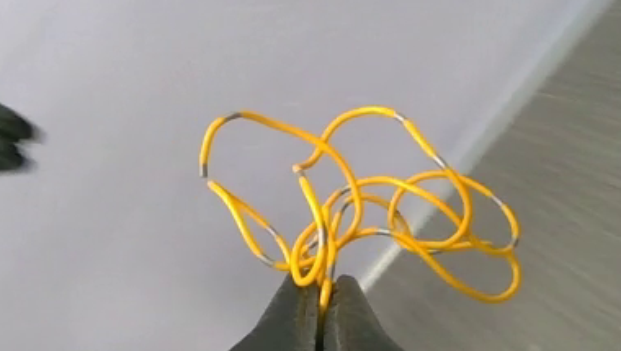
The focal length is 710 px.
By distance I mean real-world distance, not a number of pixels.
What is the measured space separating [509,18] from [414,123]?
155 millimetres

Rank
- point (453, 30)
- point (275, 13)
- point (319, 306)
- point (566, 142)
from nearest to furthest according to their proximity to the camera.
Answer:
point (319, 306)
point (566, 142)
point (275, 13)
point (453, 30)

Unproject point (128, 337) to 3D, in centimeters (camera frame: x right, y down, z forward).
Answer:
(-18.8, 16.9, 73.3)

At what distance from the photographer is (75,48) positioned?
0.645 m

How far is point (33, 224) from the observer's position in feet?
2.210

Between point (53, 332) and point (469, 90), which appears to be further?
point (469, 90)

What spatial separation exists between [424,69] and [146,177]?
0.310 meters

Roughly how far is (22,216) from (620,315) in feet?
1.715

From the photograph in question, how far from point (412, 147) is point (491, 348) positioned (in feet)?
0.985

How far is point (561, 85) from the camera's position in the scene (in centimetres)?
66.5

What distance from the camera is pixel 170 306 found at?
738mm

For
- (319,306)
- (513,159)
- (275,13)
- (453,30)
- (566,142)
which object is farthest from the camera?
(453,30)

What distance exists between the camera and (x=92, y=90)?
25.92 inches

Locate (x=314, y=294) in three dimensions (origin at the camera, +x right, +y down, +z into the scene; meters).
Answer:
(0.001, 0.022, 0.128)

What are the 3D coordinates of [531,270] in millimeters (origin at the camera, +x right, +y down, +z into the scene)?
(174, 74, 545)

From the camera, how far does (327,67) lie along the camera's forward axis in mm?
722

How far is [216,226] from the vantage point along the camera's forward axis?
0.731 metres

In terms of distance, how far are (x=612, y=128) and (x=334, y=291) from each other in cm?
51.2

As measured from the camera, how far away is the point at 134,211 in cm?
70.0

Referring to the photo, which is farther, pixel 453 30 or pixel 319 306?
pixel 453 30

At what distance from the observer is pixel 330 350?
0.325 ft

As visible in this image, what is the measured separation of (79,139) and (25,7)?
12.4cm

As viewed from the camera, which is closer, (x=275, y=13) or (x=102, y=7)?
(x=102, y=7)
